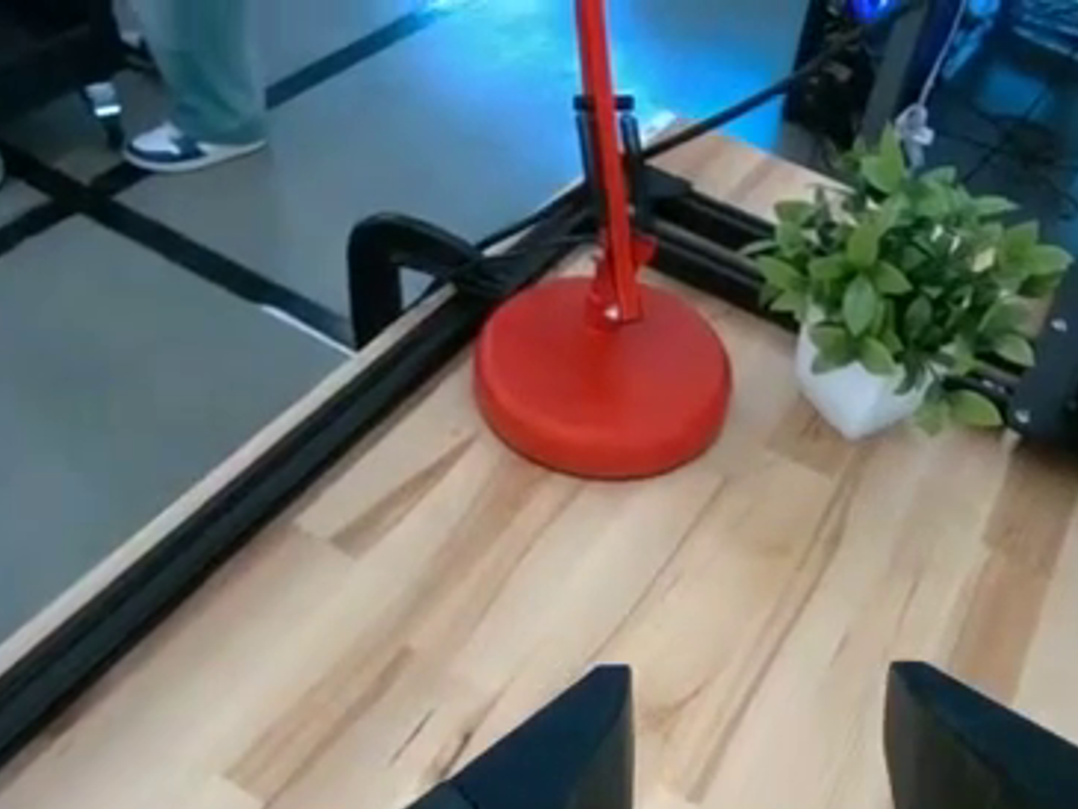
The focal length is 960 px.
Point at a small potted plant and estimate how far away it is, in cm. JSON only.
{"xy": [908, 281], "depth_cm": 46.8}
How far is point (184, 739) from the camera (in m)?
0.396
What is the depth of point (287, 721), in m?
0.409
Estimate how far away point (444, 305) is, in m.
0.567
